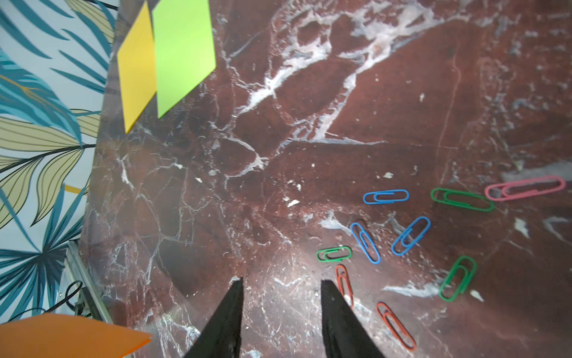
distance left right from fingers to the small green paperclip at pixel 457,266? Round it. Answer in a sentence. That's 10 cm right.
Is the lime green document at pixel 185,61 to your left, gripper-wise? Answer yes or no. yes
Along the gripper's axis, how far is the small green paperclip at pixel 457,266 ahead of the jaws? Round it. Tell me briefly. About 2 cm along the axis.
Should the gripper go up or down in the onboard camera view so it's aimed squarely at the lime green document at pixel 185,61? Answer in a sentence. Go up to aim at the lime green document at pixel 185,61.
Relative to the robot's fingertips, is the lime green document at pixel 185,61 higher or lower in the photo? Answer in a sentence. In the photo, the lime green document at pixel 185,61 appears higher than the robot's fingertips.
